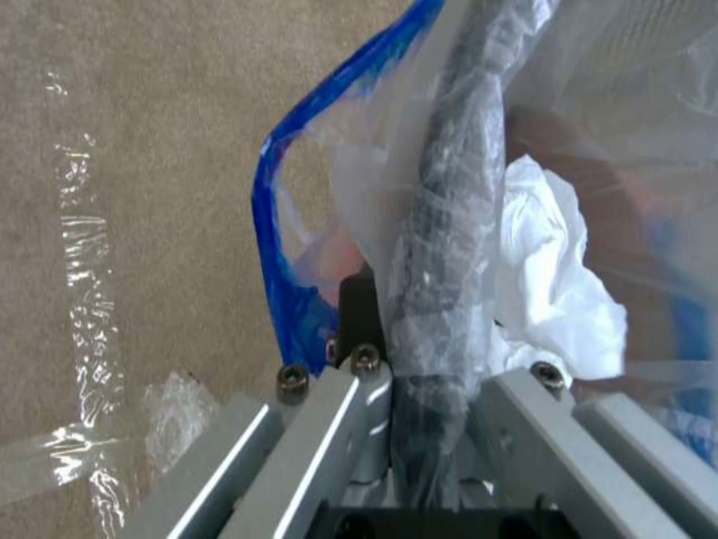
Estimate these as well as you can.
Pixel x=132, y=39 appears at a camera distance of 438 millimetres.
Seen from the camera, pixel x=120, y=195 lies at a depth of 416 millimetres.
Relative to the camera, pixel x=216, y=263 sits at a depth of 436 millimetres.
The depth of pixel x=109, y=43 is 429 millimetres.
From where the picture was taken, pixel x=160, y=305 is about 414 millimetres away.
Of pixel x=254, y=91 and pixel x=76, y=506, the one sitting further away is pixel x=254, y=91.
